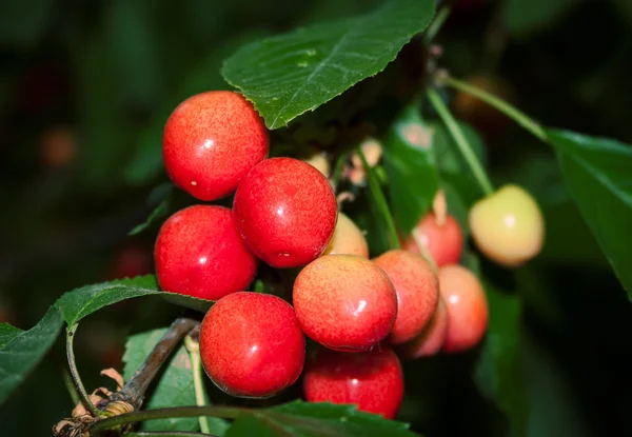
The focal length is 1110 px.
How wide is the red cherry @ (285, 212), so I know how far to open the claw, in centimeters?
It's about 2.1 centimeters across.
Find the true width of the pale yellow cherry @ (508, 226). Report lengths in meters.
About 0.018 meters, judging by the image.
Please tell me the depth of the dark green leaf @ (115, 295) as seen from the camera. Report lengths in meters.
Close to 0.211 meters.
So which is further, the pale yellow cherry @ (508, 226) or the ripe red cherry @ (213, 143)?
It's the pale yellow cherry.
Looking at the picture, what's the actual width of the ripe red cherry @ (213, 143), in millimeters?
About 22 millimeters, judging by the image.
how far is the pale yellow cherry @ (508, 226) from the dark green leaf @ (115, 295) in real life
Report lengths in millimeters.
100 millimeters
